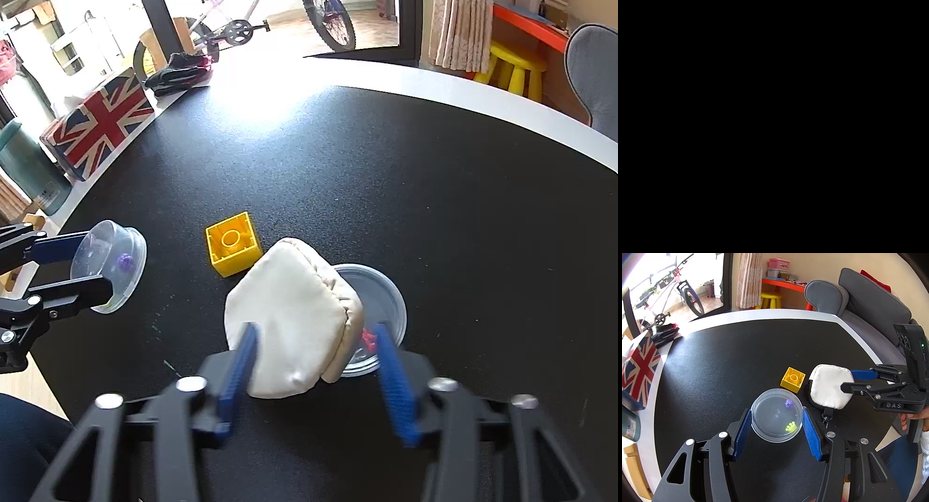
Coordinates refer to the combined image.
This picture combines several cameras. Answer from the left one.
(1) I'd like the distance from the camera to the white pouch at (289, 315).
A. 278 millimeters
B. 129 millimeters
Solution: B
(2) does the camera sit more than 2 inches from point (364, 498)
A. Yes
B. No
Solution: A
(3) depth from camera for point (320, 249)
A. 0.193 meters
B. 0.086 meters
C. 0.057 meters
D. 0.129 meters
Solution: A
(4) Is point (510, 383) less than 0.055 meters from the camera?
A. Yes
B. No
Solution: B
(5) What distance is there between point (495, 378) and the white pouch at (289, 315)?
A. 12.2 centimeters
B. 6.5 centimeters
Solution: A
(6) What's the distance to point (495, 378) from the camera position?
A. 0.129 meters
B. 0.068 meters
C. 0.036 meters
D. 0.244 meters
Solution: A
